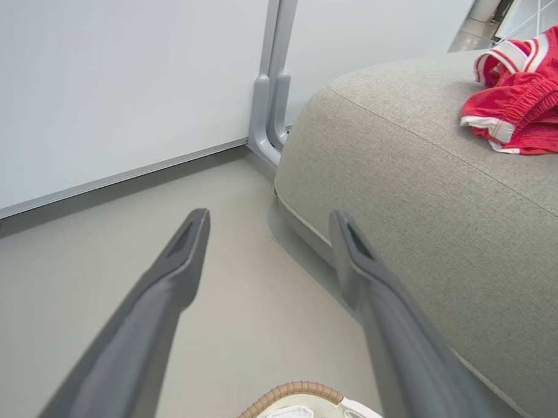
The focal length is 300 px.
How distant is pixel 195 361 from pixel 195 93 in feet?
1.592

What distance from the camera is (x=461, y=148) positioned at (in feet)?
1.193

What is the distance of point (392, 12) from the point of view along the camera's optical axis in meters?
0.861

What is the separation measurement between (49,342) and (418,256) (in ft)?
1.731

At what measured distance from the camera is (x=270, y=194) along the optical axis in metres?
0.737

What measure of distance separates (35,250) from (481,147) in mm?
699

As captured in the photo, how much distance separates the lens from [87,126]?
0.485m

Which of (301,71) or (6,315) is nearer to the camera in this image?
(6,315)

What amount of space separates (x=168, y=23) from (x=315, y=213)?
397mm

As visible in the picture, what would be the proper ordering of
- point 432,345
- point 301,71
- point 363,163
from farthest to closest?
point 301,71 → point 363,163 → point 432,345

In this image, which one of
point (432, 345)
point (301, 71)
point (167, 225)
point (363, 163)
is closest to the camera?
point (432, 345)

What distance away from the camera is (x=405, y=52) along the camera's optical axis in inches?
41.46

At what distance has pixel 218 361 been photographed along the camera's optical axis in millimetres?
448

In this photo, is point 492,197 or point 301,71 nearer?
point 492,197

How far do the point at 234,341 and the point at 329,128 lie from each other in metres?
0.359

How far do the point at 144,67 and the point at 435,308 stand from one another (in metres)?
0.575

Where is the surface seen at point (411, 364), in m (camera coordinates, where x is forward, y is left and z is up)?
(0.063, -0.027, -0.032)

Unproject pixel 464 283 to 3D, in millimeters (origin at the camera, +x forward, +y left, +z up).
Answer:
(366, -218, -88)

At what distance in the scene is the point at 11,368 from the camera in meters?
0.375

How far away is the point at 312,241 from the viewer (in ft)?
1.796

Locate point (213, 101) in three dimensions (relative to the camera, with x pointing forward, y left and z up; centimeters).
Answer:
(63.2, 14.1, 23.2)

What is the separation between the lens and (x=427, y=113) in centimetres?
39.7

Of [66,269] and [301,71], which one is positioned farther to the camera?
[301,71]
